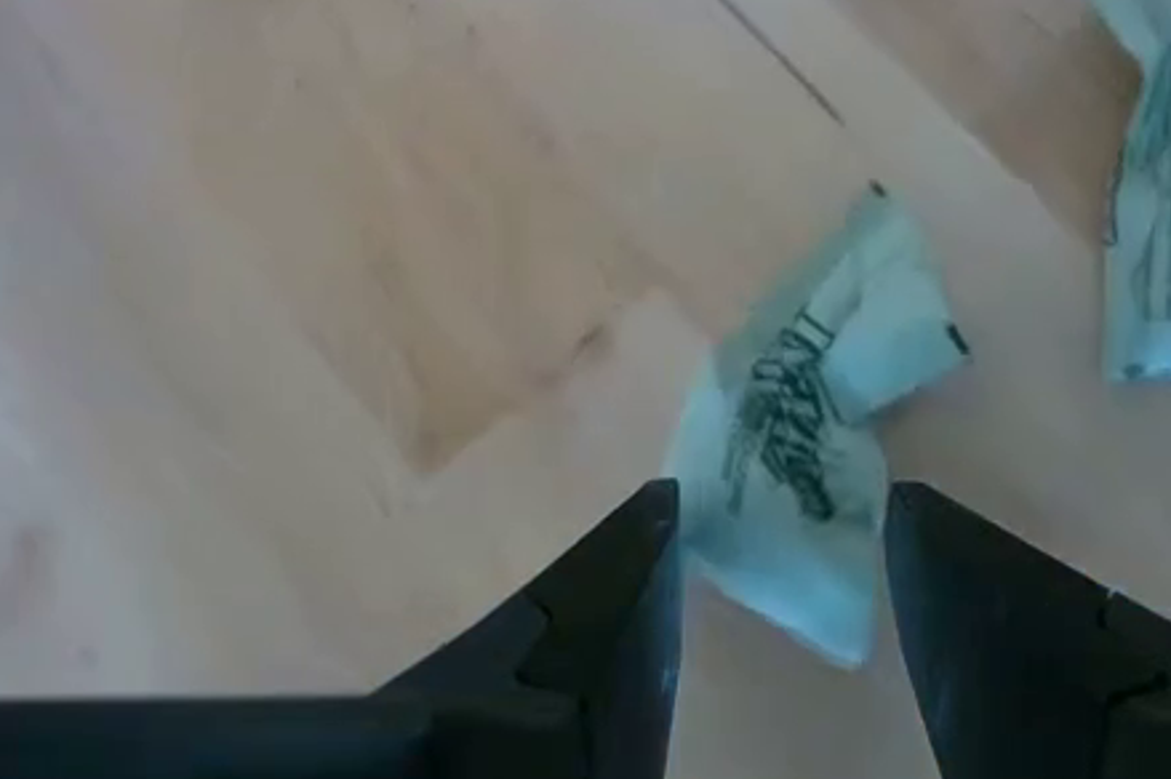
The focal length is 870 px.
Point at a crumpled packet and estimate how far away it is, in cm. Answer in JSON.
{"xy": [806, 425], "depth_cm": 10.8}
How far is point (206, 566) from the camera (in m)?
0.124
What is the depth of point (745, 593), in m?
0.105
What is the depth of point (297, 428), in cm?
12.6
